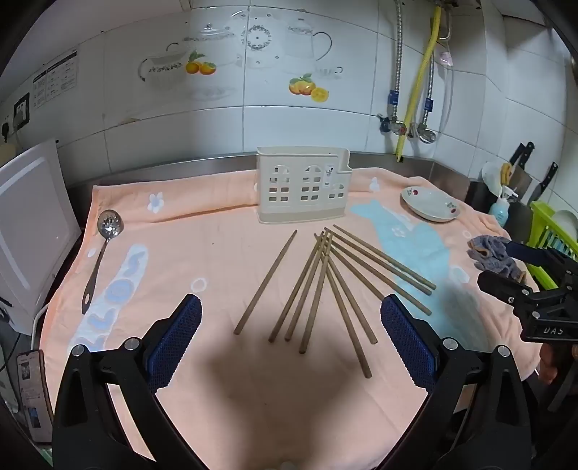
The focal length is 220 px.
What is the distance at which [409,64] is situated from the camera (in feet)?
1.414

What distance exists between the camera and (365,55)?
1.319ft

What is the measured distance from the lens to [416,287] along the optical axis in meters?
0.313

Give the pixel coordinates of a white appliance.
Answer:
(28, 231)

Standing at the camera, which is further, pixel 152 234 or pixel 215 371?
pixel 152 234

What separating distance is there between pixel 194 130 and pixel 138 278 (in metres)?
0.318

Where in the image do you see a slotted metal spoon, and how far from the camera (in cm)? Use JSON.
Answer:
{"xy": [105, 235], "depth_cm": 35.7}

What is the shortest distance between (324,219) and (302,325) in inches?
10.34

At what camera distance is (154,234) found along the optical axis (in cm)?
38.8

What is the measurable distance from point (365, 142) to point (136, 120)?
572 millimetres

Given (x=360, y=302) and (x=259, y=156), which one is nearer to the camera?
(x=360, y=302)

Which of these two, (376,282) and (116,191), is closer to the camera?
(376,282)

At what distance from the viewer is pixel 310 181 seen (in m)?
0.411

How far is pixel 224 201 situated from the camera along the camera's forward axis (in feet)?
1.511

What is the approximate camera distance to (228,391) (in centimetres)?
17.8

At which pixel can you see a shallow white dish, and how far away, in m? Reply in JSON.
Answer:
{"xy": [429, 204], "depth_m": 0.565}

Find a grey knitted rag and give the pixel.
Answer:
[495,259]

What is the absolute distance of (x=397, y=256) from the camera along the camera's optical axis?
378mm

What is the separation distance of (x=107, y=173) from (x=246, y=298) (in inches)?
17.34

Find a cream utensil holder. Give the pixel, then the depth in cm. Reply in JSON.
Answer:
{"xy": [301, 190], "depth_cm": 41.8}

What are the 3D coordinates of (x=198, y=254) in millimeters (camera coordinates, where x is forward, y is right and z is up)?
(351, -156, -35)

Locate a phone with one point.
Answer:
[32,394]

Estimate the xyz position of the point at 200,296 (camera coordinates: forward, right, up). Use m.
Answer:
(0.280, -0.124, -0.086)
